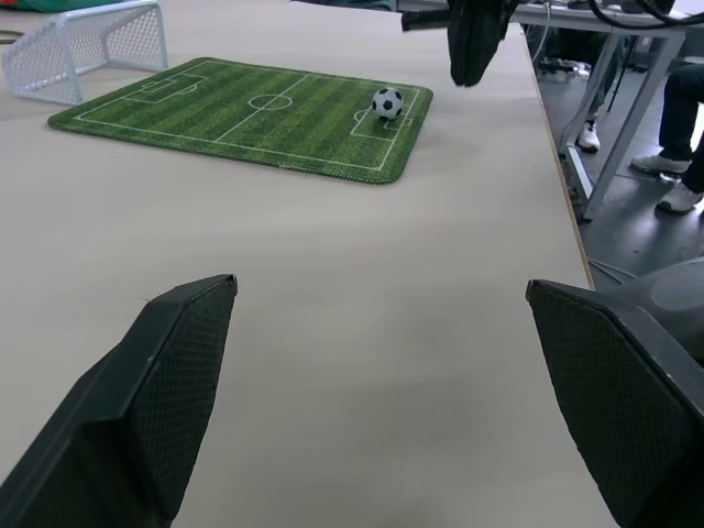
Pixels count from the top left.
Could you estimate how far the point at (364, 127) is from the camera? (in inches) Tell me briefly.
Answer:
The point at (364, 127) is at a depth of 11.3 inches.
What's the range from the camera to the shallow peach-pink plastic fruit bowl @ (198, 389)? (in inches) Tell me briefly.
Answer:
I don't see a shallow peach-pink plastic fruit bowl.
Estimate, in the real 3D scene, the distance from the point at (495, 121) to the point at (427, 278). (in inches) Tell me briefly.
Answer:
Straight-line distance, the point at (495, 121) to the point at (427, 278): 8.0 inches.
